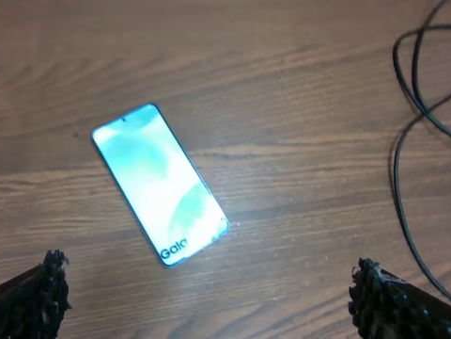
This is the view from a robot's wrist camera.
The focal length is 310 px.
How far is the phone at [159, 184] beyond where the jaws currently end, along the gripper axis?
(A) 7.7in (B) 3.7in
(A) 7.7in
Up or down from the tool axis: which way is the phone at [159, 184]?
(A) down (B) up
(A) down
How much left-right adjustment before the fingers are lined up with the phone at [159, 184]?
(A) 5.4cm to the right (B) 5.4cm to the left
(B) 5.4cm to the left
